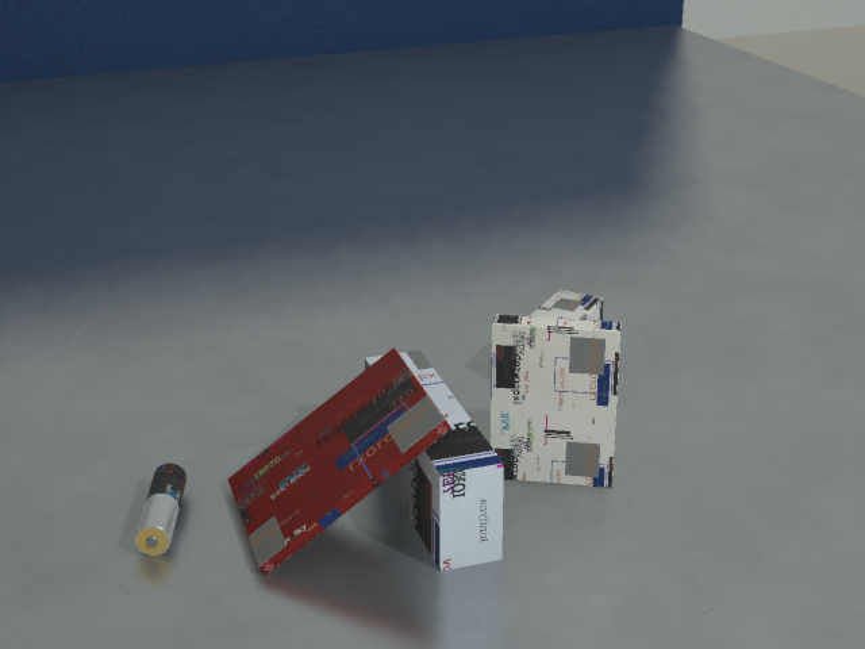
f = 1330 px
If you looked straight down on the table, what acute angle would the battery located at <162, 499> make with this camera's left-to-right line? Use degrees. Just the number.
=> 88
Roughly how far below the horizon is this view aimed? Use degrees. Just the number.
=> 24
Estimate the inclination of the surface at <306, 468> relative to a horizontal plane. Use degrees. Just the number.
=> 34
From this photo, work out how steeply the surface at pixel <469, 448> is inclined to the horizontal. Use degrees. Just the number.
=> 0
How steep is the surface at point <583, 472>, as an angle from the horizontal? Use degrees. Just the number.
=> 90
